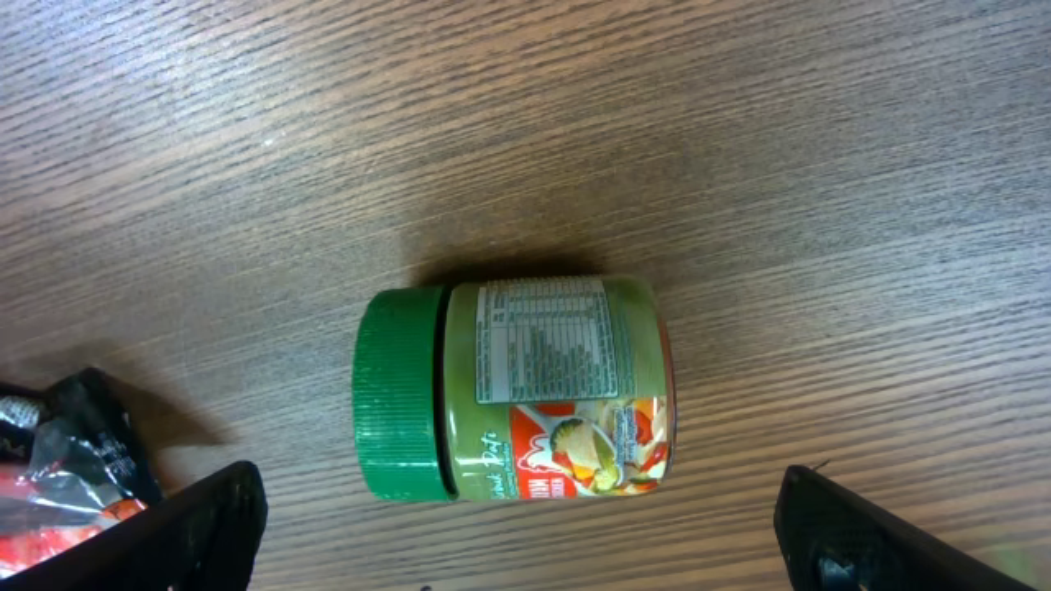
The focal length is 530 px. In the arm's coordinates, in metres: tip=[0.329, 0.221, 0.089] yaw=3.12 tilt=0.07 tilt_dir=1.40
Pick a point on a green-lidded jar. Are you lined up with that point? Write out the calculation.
Green-lidded jar: at (513, 389)
Spot straight below the gripper: (522, 335)
Error right in the image ~ -0.003 m
Error up in the image ~ -0.009 m
Image right, in the arm's axes = (cos(yaw), sin(yaw)) = (cos(3.12), sin(3.12)) = (-1.000, 0.022)
Image up, in the arm's axes = (-sin(yaw), cos(yaw)) = (-0.022, -1.000)
Move = error right * image right + error up * image up = -0.003 * (-1.000, 0.022) + (-0.009) * (-0.022, -1.000) = (0.003, 0.009) m
Goal = tip + move = (0.329, 0.221) + (0.003, 0.009) = (0.332, 0.230) m
Distance to move = sqrt(0.003**2 + 0.009**2) = 0.009 m
Lined up (within 0.02 m)? 0.009 < 0.02, so yes
